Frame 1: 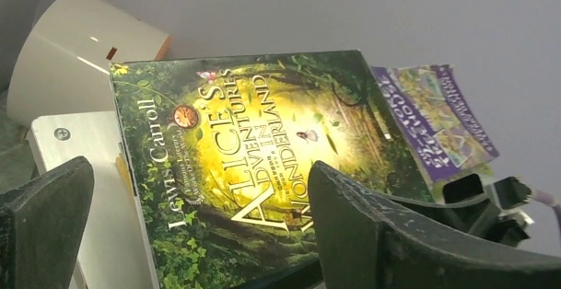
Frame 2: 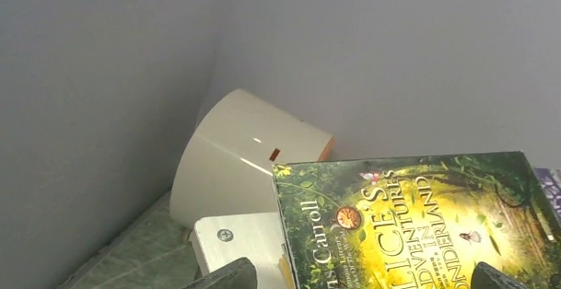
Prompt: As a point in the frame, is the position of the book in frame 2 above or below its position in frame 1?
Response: below

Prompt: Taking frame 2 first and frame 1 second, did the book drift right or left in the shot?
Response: left

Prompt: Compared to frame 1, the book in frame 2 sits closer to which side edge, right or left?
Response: right

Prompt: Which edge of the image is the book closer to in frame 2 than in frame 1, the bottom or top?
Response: bottom

